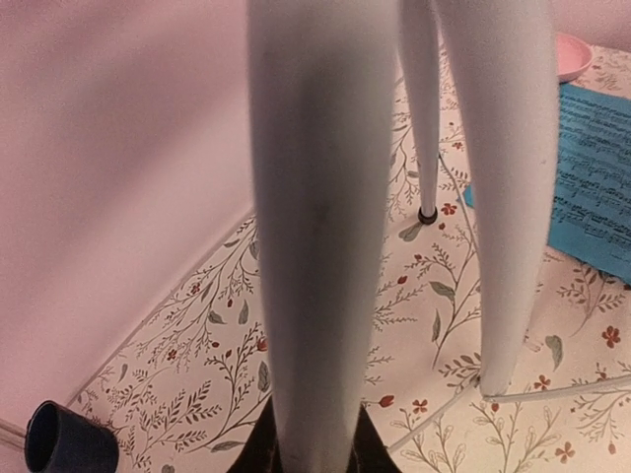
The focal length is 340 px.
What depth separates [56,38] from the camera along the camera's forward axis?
0.830 feet

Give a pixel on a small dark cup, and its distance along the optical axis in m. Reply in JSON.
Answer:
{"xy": [68, 446], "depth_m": 0.226}

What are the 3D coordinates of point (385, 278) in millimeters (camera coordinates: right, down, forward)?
(68, 43, 305)

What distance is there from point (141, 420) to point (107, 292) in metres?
0.18

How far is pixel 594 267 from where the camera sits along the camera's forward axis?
0.700 feet

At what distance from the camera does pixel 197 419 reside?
0.28 meters

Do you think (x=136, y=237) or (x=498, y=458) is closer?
(x=498, y=458)

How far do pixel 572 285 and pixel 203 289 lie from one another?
0.40 meters

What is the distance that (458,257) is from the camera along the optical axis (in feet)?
0.93

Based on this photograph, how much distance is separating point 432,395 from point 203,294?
291 mm

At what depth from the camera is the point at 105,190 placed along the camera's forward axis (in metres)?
0.35

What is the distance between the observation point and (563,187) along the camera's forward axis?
0.898 feet

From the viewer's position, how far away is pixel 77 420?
26.0 cm

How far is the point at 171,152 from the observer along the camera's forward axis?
0.39m

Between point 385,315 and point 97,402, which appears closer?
point 385,315

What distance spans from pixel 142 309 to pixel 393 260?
1.154 feet

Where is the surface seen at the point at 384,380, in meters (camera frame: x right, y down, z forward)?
(0.056, 0.117, 0.242)

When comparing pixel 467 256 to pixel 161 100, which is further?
pixel 161 100
